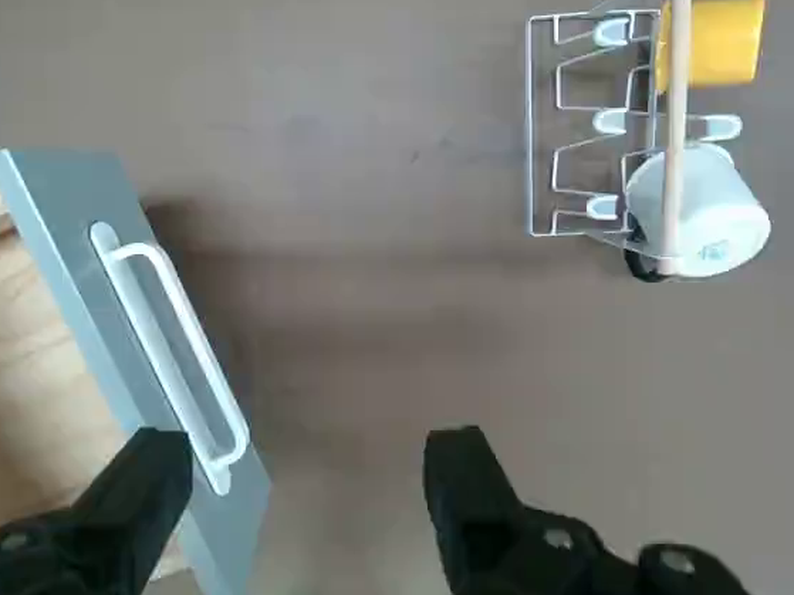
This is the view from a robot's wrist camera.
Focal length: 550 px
From one end to the other, the pale bar handle is roughly 16.7 cm.
A grasp on the pale bar handle requires a jaw opening of about 4.1 cm.
